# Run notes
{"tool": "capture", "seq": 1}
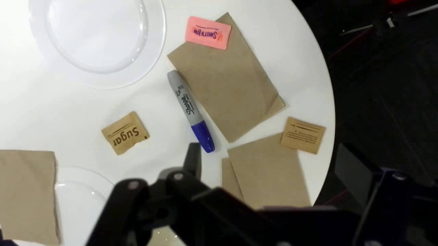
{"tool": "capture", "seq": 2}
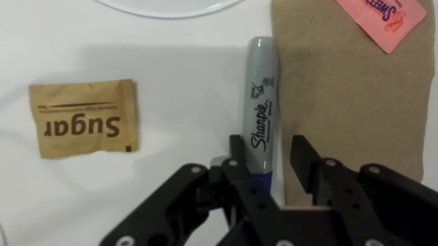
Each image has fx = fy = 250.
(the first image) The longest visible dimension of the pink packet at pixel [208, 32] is 6cm.
